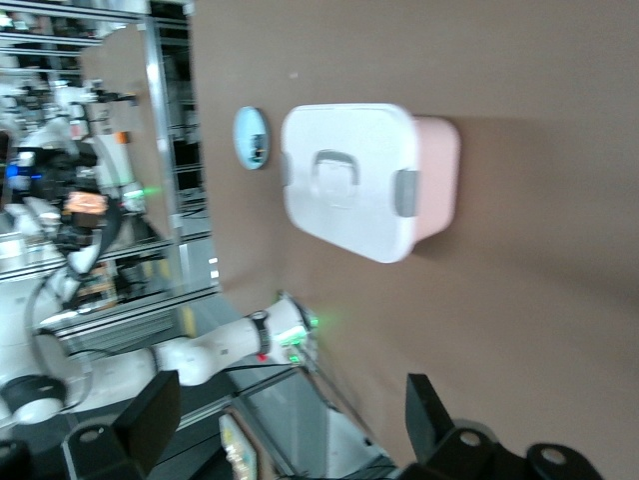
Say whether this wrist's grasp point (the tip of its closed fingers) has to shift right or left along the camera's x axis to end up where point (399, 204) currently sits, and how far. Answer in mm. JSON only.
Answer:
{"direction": "right", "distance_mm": 124}

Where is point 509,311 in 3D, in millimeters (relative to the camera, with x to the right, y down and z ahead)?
(300, 112, 614)

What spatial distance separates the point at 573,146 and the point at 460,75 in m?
0.203

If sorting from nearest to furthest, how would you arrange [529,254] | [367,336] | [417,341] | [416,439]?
[416,439] → [529,254] → [417,341] → [367,336]

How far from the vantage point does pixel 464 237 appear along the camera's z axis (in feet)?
2.142

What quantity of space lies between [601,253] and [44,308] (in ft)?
3.203

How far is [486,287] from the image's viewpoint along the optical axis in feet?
2.095

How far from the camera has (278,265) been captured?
1.229m

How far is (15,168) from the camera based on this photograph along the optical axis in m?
0.537

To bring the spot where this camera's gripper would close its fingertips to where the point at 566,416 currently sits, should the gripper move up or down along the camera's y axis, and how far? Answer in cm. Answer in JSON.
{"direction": "down", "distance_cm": 20.2}

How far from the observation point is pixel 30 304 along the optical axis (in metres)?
0.772

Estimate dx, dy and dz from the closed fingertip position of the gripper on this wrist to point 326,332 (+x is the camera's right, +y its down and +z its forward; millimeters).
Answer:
(25, 192, 910)

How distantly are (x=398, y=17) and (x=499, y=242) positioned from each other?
1.391 ft

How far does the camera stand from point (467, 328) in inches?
26.99

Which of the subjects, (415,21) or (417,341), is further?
(417,341)

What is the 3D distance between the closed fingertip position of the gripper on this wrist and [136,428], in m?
0.066

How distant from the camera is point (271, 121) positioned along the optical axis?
1.085 meters

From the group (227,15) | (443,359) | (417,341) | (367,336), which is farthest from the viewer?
(227,15)

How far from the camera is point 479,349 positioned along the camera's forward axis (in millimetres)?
675

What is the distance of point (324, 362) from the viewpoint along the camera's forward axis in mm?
1119

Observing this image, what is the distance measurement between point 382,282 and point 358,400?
14.77 inches

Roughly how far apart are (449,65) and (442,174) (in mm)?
176

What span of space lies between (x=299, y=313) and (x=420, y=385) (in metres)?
1.062

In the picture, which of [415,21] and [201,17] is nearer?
[415,21]

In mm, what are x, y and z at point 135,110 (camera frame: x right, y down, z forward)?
(-1153, -809, 2371)

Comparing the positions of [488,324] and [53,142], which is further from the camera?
[488,324]

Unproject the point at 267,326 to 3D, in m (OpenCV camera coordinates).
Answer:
(-0.161, 0.248, 1.133)
